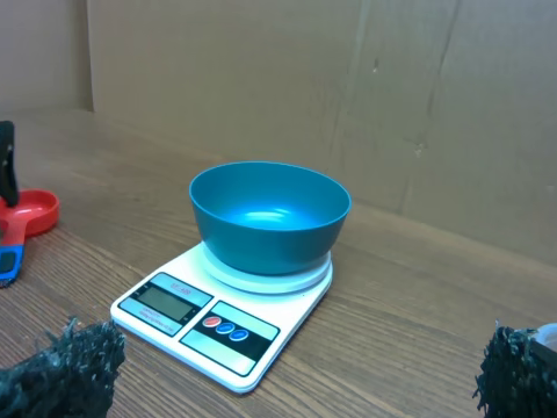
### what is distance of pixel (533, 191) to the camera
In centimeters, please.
51.1 cm.

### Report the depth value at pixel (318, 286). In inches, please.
15.2 in.

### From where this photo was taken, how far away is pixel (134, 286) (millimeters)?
398 mm.

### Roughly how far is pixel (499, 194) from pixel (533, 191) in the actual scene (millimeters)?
44 mm.

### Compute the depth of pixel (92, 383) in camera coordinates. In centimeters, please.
8.7 cm.

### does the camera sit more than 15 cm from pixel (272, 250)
Yes.

